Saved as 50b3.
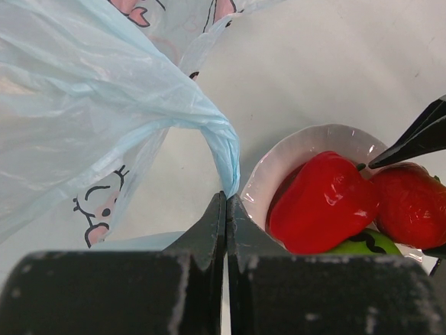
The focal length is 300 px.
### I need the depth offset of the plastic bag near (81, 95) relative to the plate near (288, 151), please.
-37 millimetres.

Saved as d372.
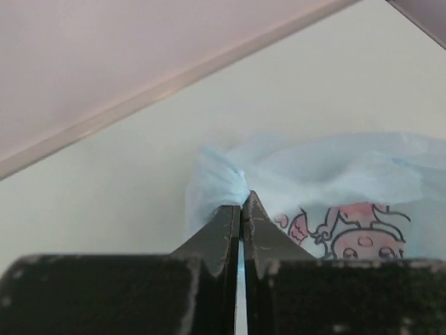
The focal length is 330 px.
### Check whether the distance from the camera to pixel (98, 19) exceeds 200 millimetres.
Yes.

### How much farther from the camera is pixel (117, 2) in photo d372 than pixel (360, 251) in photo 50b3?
149 millimetres.

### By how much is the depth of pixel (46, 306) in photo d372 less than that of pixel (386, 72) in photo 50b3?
326 millimetres.

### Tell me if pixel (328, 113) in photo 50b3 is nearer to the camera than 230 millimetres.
No.

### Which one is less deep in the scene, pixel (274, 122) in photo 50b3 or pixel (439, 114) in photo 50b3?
Pixel (439, 114) in photo 50b3.

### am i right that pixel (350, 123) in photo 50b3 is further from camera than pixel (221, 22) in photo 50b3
Yes.

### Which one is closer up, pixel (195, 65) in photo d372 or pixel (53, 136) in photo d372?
Pixel (53, 136) in photo d372.

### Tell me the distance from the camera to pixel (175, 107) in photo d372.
521 millimetres.

